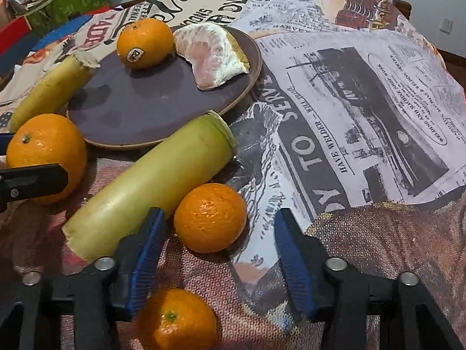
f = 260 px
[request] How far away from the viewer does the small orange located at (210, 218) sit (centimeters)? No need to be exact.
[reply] 12 centimeters
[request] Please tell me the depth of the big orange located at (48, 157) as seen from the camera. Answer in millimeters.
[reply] 138 millimeters
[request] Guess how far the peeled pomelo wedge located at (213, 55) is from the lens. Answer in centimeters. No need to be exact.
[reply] 22 centimeters
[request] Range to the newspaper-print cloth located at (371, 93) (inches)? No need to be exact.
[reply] 8 inches
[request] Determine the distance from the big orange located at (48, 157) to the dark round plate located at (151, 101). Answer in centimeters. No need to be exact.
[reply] 11 centimeters
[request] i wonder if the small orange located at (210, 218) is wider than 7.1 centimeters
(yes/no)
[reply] no
